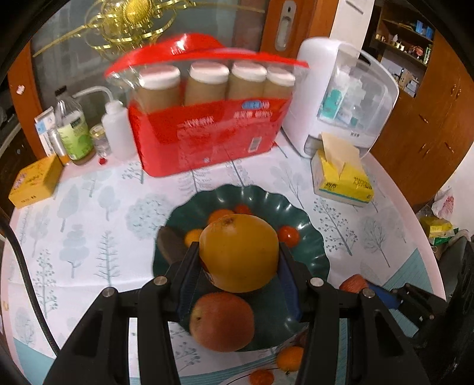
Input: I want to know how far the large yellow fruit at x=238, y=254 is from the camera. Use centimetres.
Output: Around 9.3 centimetres
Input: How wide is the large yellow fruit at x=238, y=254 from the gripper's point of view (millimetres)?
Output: Around 48 millimetres
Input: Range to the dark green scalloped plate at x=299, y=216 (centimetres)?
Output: Around 28.1 centimetres
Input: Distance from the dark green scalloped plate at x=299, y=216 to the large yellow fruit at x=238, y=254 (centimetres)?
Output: Around 21.3 centimetres
